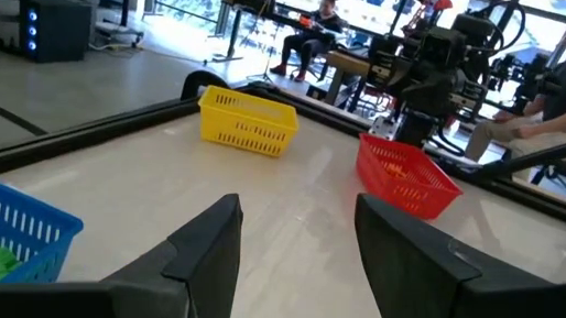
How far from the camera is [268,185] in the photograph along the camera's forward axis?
48.1 cm

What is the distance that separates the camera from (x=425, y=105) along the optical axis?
1.877 ft

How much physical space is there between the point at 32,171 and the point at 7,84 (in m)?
2.46

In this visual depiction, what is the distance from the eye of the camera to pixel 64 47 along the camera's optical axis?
284.2 cm

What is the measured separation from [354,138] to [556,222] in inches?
15.58

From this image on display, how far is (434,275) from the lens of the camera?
6.7cm

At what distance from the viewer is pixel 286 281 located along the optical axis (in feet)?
1.11

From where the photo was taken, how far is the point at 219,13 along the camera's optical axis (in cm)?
404.2

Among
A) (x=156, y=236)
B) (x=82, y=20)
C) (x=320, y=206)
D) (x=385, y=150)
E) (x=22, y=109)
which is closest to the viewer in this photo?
(x=156, y=236)

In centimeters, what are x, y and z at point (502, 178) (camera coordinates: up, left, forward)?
(-4.0, -44.6, 74.5)

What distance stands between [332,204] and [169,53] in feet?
13.07

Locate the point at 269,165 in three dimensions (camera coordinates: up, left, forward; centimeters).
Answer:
(-1.0, 2.2, 53.7)

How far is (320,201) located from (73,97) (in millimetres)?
2419

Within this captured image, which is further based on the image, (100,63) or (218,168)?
(100,63)

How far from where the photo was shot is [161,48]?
4032 millimetres

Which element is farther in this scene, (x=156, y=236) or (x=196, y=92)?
(x=196, y=92)

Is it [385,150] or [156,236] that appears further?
[385,150]

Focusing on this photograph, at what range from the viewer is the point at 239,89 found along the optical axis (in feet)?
2.53

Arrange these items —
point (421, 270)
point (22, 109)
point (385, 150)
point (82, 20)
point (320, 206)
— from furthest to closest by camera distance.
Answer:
1. point (82, 20)
2. point (22, 109)
3. point (385, 150)
4. point (320, 206)
5. point (421, 270)

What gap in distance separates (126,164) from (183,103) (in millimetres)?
220

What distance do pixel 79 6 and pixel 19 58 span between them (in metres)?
0.64

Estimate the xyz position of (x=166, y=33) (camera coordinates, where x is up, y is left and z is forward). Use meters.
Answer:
(1.515, 1.407, 4.188)

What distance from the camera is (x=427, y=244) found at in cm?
7.4
